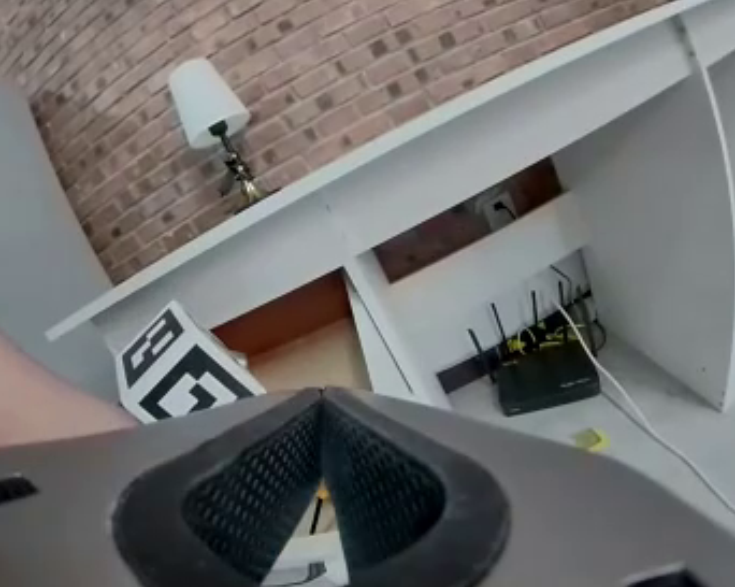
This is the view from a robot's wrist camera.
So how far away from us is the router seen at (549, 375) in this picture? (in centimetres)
82.6 cm
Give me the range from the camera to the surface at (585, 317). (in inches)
35.4 in
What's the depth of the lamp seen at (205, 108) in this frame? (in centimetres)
56.8 cm
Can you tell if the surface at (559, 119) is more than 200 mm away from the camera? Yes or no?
Yes
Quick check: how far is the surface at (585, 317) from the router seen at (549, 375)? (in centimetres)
22.6 cm
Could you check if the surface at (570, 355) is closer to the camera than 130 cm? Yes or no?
Yes
